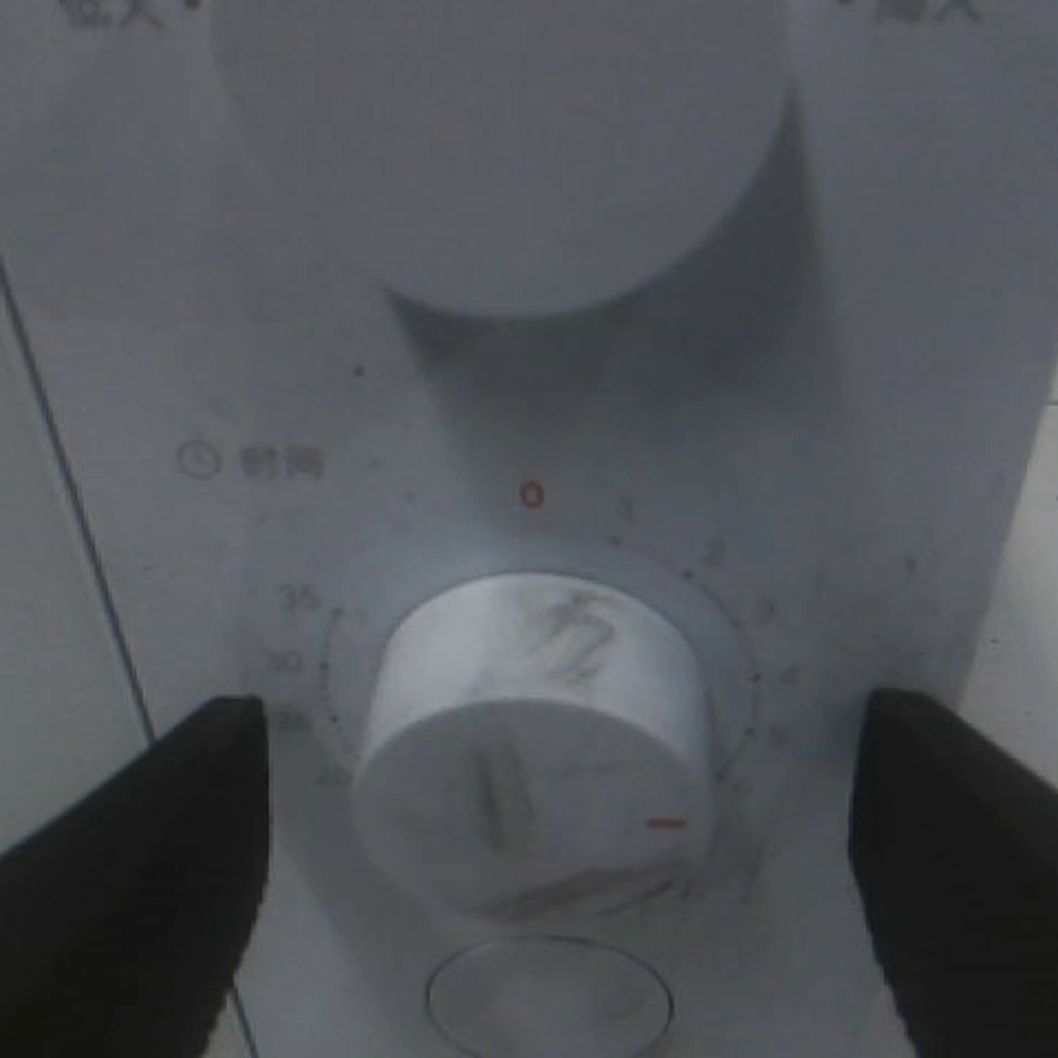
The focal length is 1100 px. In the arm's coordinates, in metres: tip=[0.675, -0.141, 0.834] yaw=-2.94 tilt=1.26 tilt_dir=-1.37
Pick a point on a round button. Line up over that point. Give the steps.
Round button: pixel (552, 1006)
Going straight down, the gripper lands at: (563, 771)
Gap right in the picture ≈ 0.000 m
Gap up in the picture ≈ 0.003 m
Picture right, in the arm's axes = (cos(yaw), sin(yaw)) = (cos(-2.94), sin(-2.94)) = (-0.980, -0.200)
Picture up, in the arm's axes = (-sin(yaw), cos(yaw)) = (0.200, -0.980)
Move = gap right × picture right + gap up × picture up = 0.000 × (-0.980, -0.200) + 0.003 × (0.200, -0.980) = (0.001, -0.003) m
Goal = tip + move = (0.675, -0.141) + (0.001, -0.003) = (0.676, -0.144) m
Distance to move = √(0.001² + (-0.003)²) = 0.003 m
Already lined up (within 0.02 m)? 0.003 < 0.02, so yes
